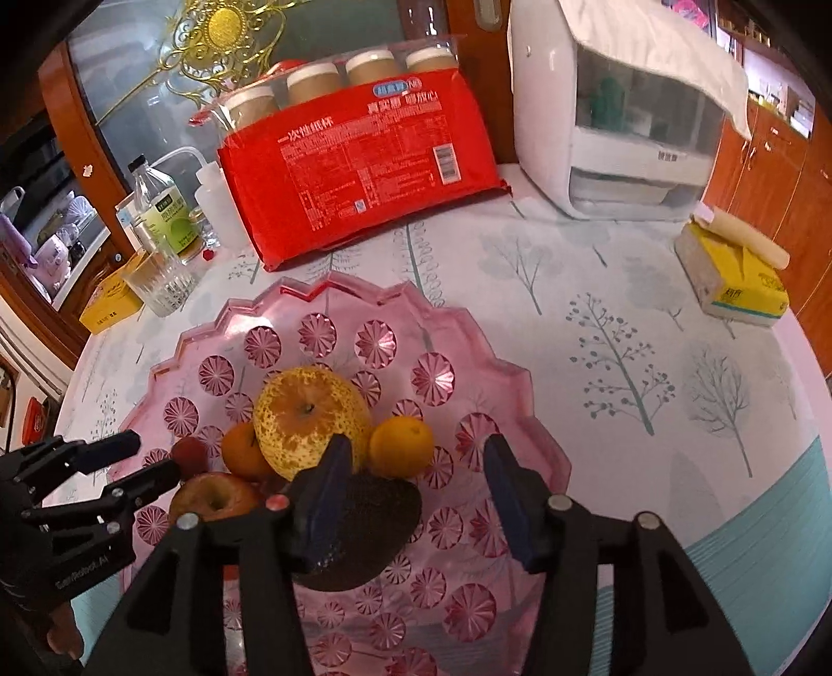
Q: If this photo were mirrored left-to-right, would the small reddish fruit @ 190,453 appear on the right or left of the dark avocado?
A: right
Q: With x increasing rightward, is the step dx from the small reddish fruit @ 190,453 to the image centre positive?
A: yes
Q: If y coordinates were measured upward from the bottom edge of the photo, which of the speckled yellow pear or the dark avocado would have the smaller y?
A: the dark avocado
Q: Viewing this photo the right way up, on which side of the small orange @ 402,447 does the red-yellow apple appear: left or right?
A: left
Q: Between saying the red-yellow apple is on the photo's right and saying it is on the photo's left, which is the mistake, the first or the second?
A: the first
